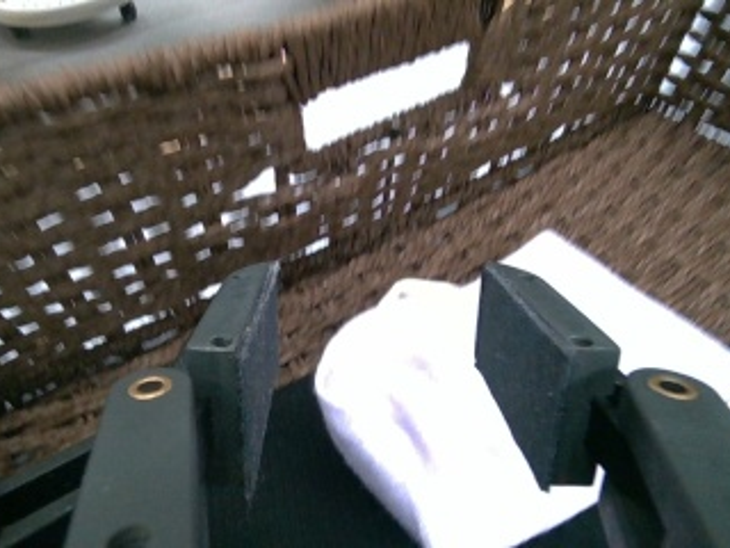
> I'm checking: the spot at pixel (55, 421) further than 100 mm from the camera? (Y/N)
Y.
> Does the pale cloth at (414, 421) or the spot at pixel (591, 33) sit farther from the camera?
The spot at pixel (591, 33).
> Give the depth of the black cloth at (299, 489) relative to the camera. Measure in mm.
164 mm.
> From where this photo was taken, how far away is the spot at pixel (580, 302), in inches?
6.4 in.
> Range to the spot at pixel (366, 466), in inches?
5.6 in.
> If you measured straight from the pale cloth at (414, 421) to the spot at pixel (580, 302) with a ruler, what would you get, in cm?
6.6 cm.
